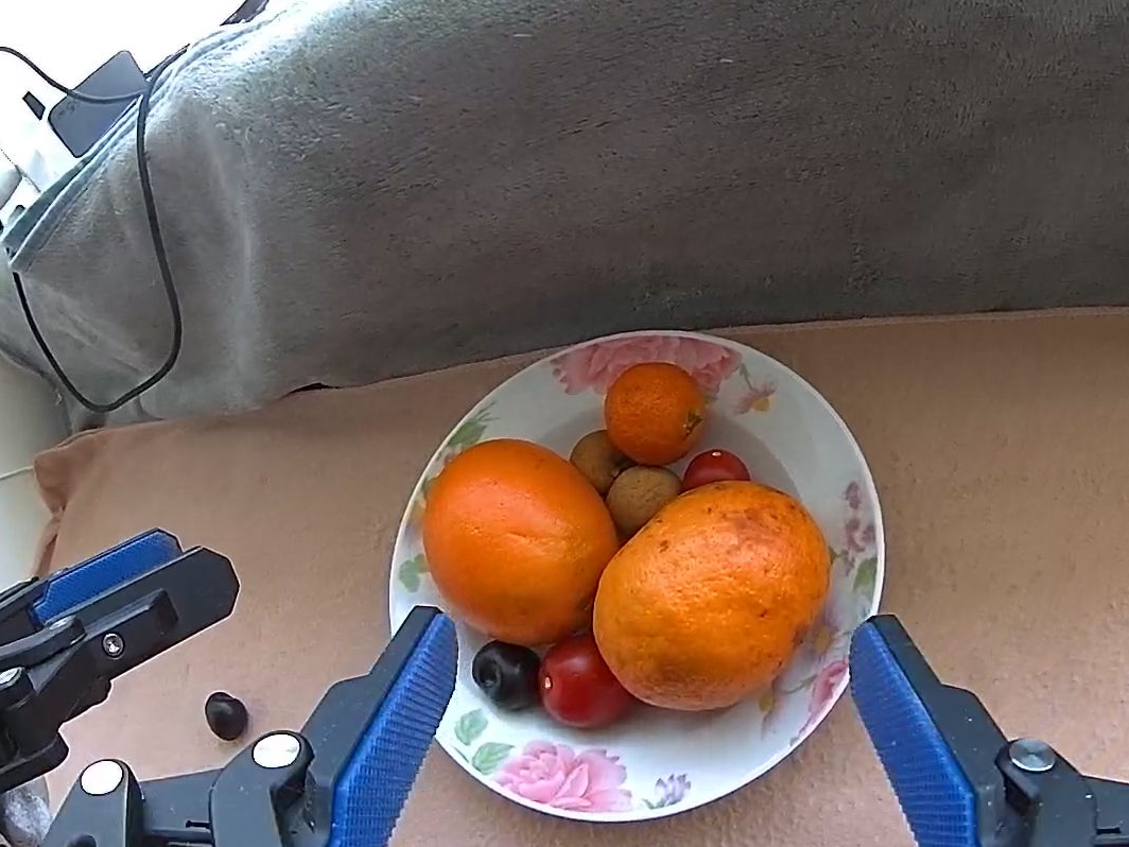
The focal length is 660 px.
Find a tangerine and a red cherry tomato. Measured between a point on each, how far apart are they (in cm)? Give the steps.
Tangerine: pixel (517, 534), depth ≈ 19.4 cm
Red cherry tomato: pixel (582, 692), depth ≈ 19.7 cm
Difference across the image ≈ 5.5 cm
Depth difference = 19.7 − 19.4 = 0.3 cm
Distance = √(difference across the image² + depth difference²) = √(5.5² + 0.3²) = 5.5 cm
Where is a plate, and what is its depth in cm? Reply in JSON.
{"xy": [653, 764], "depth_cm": 18.8}
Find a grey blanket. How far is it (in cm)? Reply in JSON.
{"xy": [858, 80], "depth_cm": 15.3}
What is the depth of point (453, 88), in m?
0.163
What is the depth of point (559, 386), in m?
0.264
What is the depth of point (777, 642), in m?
0.161
